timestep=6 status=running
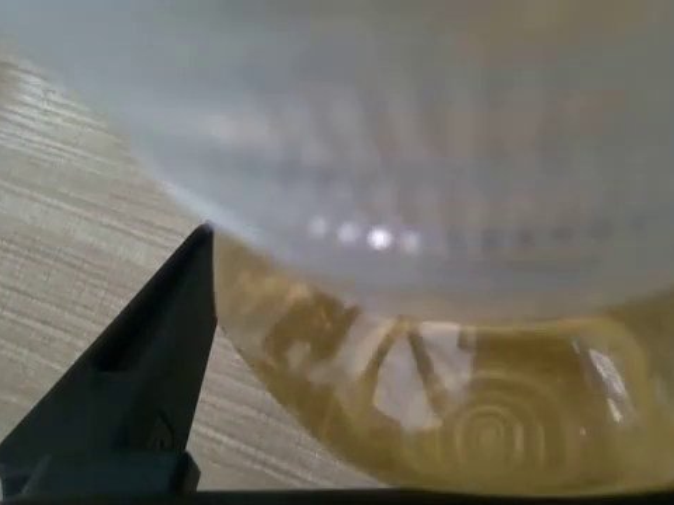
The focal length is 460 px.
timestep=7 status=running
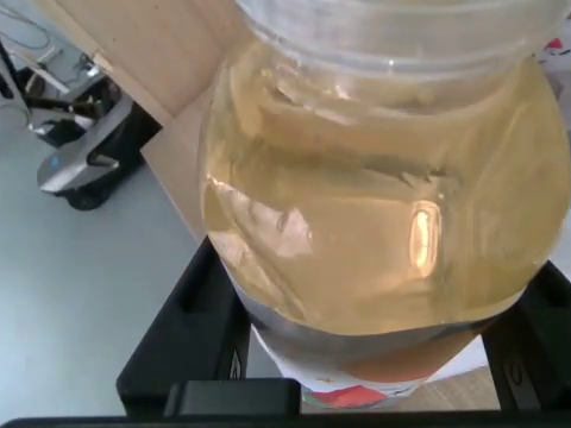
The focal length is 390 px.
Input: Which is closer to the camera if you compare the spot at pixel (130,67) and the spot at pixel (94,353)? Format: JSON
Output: {"estimate": "spot at pixel (130,67)"}
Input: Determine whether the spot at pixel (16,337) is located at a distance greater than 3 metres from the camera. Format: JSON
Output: {"estimate": false}
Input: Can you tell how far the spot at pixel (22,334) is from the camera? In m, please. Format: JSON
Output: {"estimate_m": 1.541}
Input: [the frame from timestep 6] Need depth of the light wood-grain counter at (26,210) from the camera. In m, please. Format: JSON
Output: {"estimate_m": 0.235}
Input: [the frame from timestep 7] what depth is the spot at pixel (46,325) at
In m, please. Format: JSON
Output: {"estimate_m": 1.512}
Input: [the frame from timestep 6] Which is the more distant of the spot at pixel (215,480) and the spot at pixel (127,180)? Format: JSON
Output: {"estimate": "spot at pixel (127,180)"}
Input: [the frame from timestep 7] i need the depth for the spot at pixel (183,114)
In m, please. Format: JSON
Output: {"estimate_m": 0.556}
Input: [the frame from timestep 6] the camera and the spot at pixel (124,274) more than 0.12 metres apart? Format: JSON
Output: {"estimate": true}
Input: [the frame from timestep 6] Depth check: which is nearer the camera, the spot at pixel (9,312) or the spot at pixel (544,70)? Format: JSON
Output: {"estimate": "spot at pixel (544,70)"}
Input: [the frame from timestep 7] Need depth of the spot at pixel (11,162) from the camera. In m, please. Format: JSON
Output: {"estimate_m": 2.266}
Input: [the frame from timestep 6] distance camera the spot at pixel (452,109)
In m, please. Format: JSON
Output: {"estimate_m": 0.200}
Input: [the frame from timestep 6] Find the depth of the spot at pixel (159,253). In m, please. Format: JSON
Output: {"estimate_m": 0.213}
